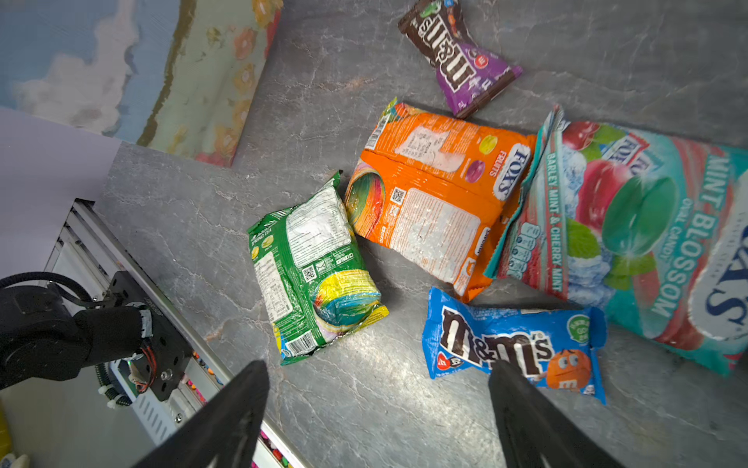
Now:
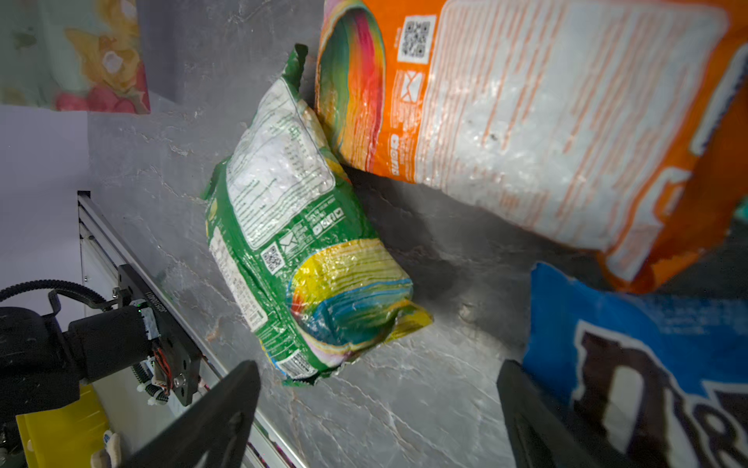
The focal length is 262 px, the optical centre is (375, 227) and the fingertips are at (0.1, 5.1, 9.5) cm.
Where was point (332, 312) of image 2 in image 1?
[337, 306]
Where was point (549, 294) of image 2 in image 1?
[434, 297]
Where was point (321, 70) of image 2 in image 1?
[352, 188]
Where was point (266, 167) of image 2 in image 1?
[316, 226]
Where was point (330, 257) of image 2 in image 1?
[343, 276]
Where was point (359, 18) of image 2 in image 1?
[376, 178]
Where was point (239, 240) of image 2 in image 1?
[289, 261]
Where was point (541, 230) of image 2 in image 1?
[434, 274]
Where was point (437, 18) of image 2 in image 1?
[406, 192]
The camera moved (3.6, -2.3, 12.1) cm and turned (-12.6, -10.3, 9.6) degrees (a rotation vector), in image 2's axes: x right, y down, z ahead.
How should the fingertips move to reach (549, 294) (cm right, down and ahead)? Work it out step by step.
In image 1: (434, 297)
Lens distortion: small, but non-square pixels can throw off triangulation
Depth: about 7.5 cm
Right of the camera = (x - centre x) * depth / focal length = (549 - 375) * 7.5 / 262 = 5.0 cm
Down from the camera = (y - centre y) * depth / focal length = (294 - 227) * 7.5 / 262 = 1.9 cm
Offset = (right, down, depth) - fingertips = (5.0, 1.9, 7.5) - (0.1, 5.1, 9.5) = (4.9, -3.2, -2.0) cm
Between the fingers? no
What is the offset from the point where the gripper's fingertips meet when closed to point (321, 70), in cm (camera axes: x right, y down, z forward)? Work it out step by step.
In image 1: (352, 188)
Lens distortion: small
Without the rotation = (352, 188) rotated by (12.6, 10.3, -9.6) degrees = (388, 127)
Disparity in x = 388 - 321 = 67 px
Pixels from centre = 388 - 375 = 13 px
Depth = (focal length * move right - pixels from centre * move ahead) / disparity = (262 * 3.6 - 13 * 12.1) / 67 = (943.2 - 157.3) / 67 = 785.9 / 67 = 11.7 cm
Right of the camera: about -2.4 cm
Down from the camera: about -6.6 cm
Offset = (right, down, depth) - fingertips = (-2.4, -6.6, 11.7) - (0.1, 5.1, 9.5) = (-2.5, -11.7, 2.2) cm
Between the fingers? no
